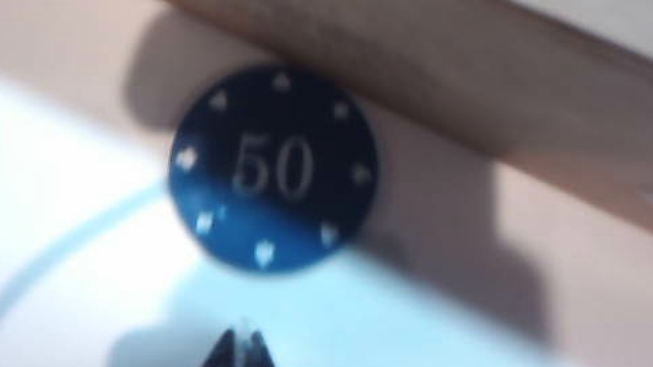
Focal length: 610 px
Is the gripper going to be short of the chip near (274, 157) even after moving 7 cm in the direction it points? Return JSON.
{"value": false}
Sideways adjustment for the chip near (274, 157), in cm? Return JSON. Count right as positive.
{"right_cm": 0.4}
